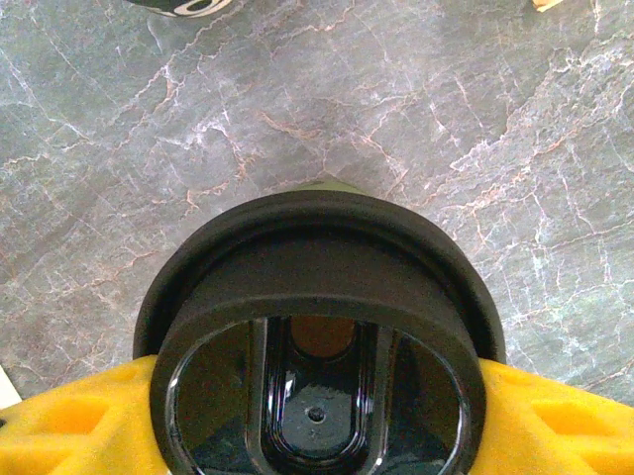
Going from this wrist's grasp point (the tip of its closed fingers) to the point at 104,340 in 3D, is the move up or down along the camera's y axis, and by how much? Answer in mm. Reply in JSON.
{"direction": "down", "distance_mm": 25}

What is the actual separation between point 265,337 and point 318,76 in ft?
0.426

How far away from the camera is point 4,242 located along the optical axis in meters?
0.201

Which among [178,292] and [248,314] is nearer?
[248,314]

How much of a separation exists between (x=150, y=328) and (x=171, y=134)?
0.121 m

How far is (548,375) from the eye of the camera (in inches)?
8.42

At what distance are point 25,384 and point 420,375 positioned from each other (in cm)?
25.0

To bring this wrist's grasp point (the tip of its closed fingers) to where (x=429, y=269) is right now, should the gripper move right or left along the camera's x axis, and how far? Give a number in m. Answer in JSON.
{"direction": "right", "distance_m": 0.023}

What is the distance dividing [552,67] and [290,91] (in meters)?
0.117

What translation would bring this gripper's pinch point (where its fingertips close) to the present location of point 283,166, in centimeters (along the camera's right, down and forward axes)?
(-1.8, -6.8, 9.3)

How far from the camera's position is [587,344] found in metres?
0.208

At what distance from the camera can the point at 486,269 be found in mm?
198

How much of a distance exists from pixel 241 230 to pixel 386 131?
0.118 metres

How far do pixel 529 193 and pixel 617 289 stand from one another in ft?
0.238

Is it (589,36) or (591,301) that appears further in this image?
(591,301)

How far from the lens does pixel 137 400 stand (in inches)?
2.84

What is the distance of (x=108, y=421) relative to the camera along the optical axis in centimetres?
6.4

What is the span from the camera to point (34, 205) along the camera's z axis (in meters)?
0.195

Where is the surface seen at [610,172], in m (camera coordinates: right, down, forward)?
(0.138, -0.029, 0.183)

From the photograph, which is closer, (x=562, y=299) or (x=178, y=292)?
(x=178, y=292)

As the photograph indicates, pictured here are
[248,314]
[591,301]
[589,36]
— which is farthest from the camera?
[591,301]

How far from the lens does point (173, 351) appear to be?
70 mm

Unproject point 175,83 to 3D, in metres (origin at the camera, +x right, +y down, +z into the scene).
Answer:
(-0.067, -0.069, 0.177)

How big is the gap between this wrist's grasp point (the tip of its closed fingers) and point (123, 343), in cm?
16.8

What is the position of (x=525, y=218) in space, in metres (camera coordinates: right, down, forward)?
(0.101, -0.008, 0.190)

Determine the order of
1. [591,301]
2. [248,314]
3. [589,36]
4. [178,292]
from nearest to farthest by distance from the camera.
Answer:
[248,314], [178,292], [589,36], [591,301]

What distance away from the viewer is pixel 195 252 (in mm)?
84
